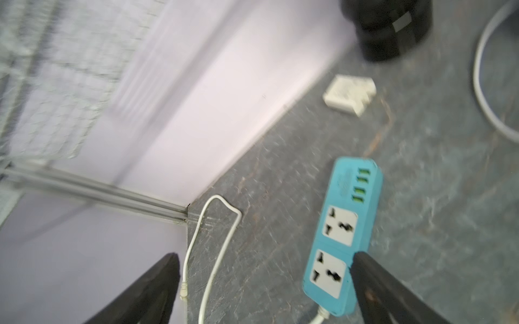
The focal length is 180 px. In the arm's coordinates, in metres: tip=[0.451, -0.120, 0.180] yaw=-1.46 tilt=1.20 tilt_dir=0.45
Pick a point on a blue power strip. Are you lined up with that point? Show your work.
Blue power strip: pixel (342, 233)
Spot straight below the gripper: (361, 279)
Gap right in the image ≈ 0.000 m
Gap up in the image ≈ 0.040 m
Image right, in the arm's axes = (cos(yaw), sin(yaw)) = (cos(-1.46), sin(-1.46)) = (0.111, -0.994)
Image up, in the arm's axes = (-sin(yaw), cos(yaw)) = (0.994, 0.111)
Move = gap right * image right + gap up * image up = 0.000 * (0.111, -0.994) + 0.040 * (0.994, 0.111) = (0.040, 0.004) m
Target = tip + move = (0.451, -0.120) + (0.040, 0.004) = (0.491, -0.116) m
Distance to move = sqrt(0.040^2 + 0.004^2) = 0.040 m
Lined up (within 0.02 m)? 0.040 >= 0.02, so no
